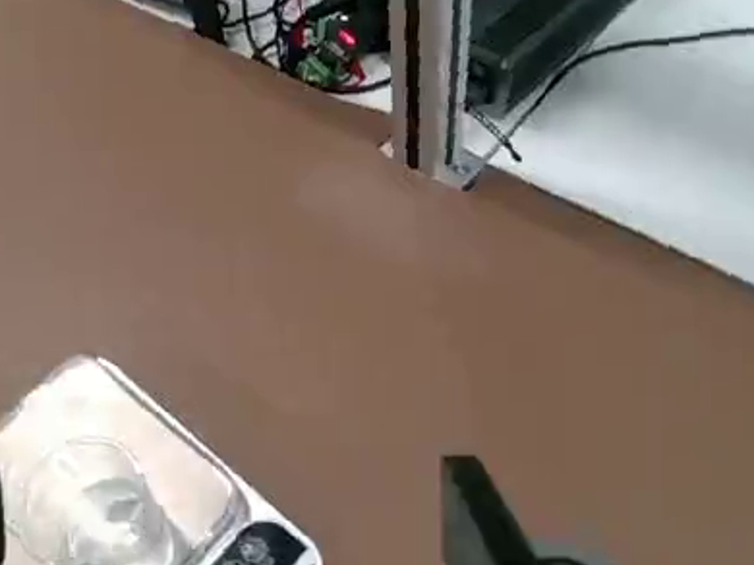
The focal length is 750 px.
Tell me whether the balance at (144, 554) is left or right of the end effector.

Left

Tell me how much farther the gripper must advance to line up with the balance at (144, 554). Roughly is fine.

8 inches

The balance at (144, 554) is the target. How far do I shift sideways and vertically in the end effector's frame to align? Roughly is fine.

2 inches left, 6 inches down

